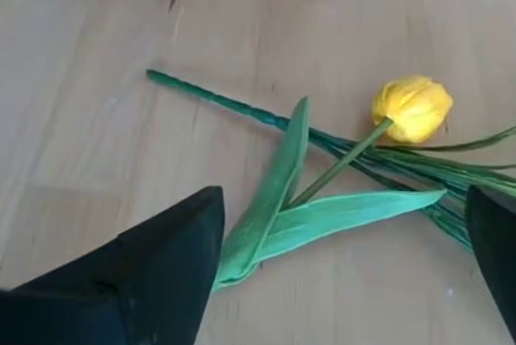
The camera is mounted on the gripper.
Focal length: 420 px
> Looking from the camera, where would a wedge on the yellow tulip at (414, 101) stop it from drifting sideways into the green stem at (329, 175), right or left?
left
> If a robot sorting these two by position mixed up its rule and ordered them right-to-left instead of left-to-right, which comes first, the leaf at (246, 237) or the yellow tulip at (414, 101)?
the yellow tulip
> Pulling a string tight with the leaf at (246, 237) as the anchor and the green stem at (329, 175) as the far end, which way does it stretch in the image, right or left?
right
